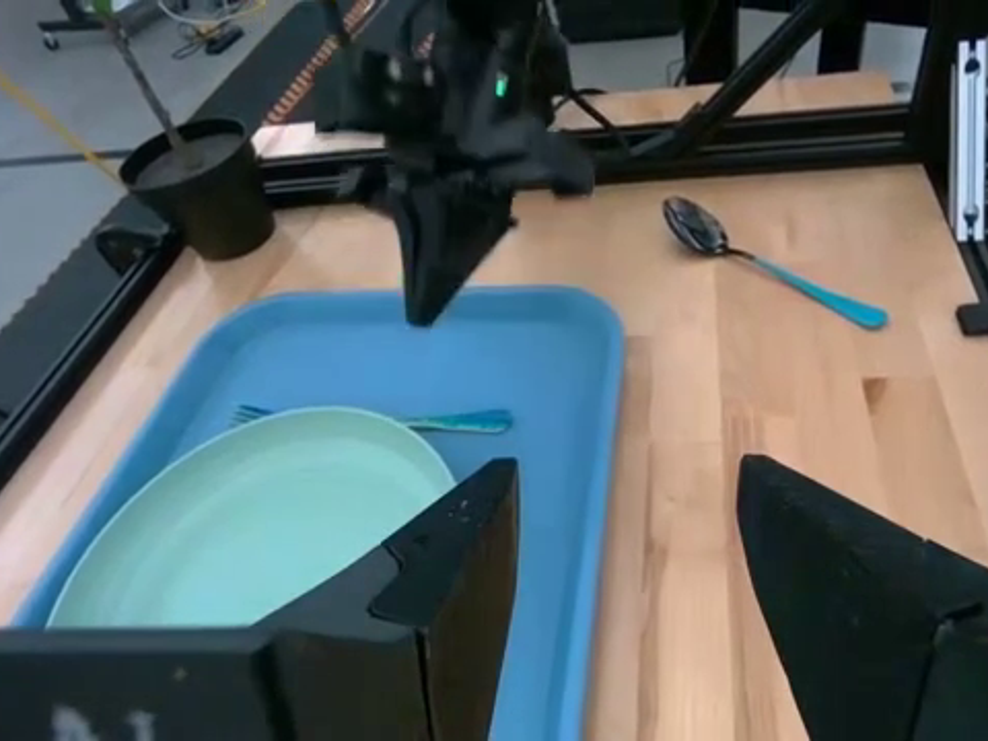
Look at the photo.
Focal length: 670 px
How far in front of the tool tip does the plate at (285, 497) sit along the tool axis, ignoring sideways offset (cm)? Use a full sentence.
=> The axial distance from the jaws to the plate at (285, 497) is 29.6 cm.
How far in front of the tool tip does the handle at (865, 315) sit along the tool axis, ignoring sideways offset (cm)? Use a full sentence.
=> The axial distance from the jaws to the handle at (865, 315) is 36.6 cm.
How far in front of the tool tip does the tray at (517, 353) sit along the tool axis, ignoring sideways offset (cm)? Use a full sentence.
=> The axial distance from the jaws to the tray at (517, 353) is 38.6 cm.
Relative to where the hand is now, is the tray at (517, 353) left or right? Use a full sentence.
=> The side of the gripper that the tray at (517, 353) is on is the left.
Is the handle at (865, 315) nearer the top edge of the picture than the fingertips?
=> Yes.
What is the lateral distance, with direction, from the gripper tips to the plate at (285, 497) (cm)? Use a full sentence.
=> I need to move sideways to line up with the plate at (285, 497), and the move is 20.1 cm left.
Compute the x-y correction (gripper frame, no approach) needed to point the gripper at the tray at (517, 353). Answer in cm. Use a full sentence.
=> To line the gripper up with the tray at (517, 353) in its own frame, it should move 4.9 cm left and 10.1 cm down.
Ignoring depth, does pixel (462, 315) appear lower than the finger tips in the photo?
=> No.
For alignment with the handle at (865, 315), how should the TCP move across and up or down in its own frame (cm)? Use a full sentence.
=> To line the gripper up with the handle at (865, 315) in its own frame, it should move 20.2 cm right and 6.6 cm down.
